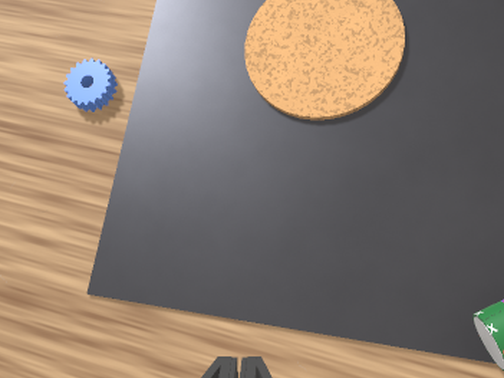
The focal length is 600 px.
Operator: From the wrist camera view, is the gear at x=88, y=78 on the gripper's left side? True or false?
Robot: true
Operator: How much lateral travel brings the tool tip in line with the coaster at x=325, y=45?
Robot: 3.2cm right
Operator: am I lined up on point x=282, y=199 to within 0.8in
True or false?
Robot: false
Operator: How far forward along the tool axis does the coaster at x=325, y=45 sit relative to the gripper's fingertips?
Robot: 29.4cm
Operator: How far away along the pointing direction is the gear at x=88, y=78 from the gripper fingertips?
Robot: 30.9cm
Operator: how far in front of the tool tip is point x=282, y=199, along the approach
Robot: 23.8cm
